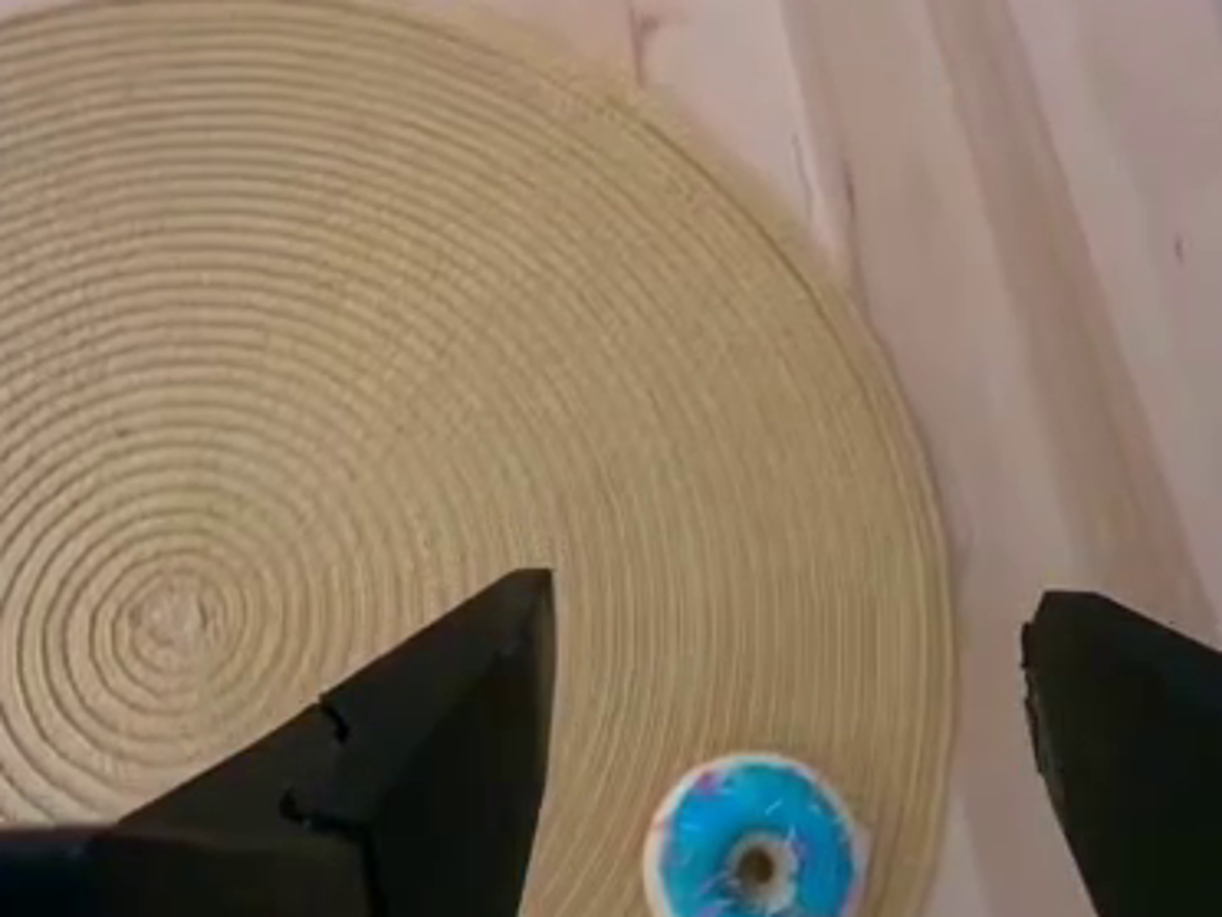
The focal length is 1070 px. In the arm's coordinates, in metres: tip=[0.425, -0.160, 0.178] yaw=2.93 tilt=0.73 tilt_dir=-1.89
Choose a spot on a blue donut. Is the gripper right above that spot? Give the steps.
Blue donut: at (750, 862)
Spot straight below the gripper: (692, 754)
Gap right in the picture: about 0.012 m
Gap up in the picture: about -0.024 m
Picture right, in the arm's axes = (cos(yaw), sin(yaw)) = (cos(2.93), sin(2.93)) = (-0.978, 0.210)
Picture up, in the arm's axes = (-sin(yaw), cos(yaw)) = (-0.210, -0.978)
Move = gap right * picture right + gap up * picture up = 0.012 * (-0.978, 0.210) + (-0.024) * (-0.210, -0.978) = (-0.007, 0.026) m
Target = tip + move = (0.425, -0.160) + (-0.007, 0.026) = (0.418, -0.134) m
Distance to move = sqrt((-0.007)^2 + 0.026^2) = 0.027 m
Lined up (within 0.02 m)? 0.027 >= 0.02, so no
